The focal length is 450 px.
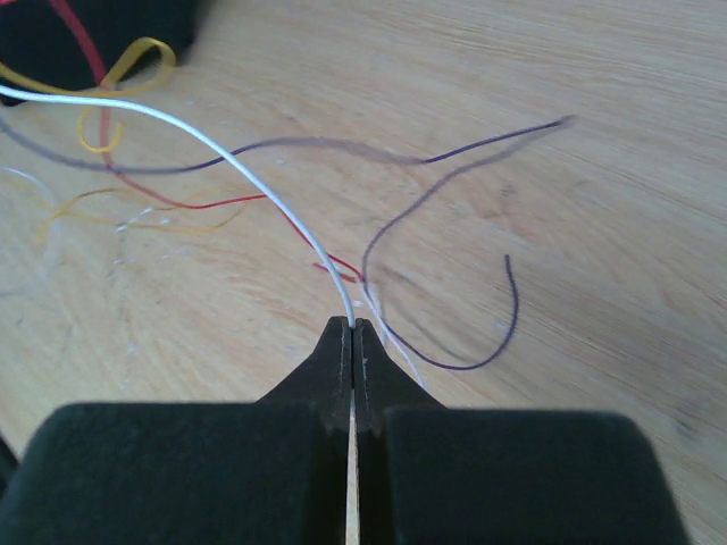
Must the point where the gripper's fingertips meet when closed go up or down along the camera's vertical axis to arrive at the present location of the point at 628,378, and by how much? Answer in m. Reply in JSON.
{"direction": "down", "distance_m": 0.038}

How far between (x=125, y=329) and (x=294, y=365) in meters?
0.151

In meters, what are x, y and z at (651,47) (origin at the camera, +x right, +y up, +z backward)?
(0.195, 0.156, -0.301)

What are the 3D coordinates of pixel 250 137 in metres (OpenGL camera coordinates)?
(-0.098, 0.117, -0.379)

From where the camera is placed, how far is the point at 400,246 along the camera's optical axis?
1.000 ft

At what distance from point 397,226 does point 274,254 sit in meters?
0.094

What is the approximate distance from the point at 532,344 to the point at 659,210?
0.111 m

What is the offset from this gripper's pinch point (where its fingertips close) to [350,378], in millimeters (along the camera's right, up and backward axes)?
(2, -4, 56)

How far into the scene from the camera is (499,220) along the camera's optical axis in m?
0.291

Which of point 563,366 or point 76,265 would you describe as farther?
point 76,265

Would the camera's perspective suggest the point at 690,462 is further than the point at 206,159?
No

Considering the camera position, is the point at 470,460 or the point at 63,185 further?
the point at 63,185

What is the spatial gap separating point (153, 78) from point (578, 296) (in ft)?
1.442

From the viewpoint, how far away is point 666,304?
24.6cm

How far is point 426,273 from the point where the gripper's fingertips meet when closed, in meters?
0.152

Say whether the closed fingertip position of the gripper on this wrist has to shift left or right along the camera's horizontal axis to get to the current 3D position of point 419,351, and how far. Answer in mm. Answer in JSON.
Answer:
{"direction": "right", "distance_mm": 39}

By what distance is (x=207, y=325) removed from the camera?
0.328m

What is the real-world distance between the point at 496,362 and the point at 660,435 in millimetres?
88

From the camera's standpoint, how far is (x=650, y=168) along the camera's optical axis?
274 millimetres

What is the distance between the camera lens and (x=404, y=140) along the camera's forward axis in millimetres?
333

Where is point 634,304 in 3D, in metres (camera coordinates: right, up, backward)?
(0.152, -0.017, -0.250)

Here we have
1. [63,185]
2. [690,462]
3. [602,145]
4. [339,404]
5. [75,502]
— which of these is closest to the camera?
[75,502]

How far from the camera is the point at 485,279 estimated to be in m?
0.280

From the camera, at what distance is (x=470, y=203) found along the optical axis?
30.0cm

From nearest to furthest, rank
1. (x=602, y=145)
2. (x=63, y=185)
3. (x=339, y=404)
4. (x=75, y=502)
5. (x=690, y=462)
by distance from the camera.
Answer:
(x=75, y=502) < (x=339, y=404) < (x=690, y=462) < (x=602, y=145) < (x=63, y=185)

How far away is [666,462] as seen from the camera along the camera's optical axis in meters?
0.221

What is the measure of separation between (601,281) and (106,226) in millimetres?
395
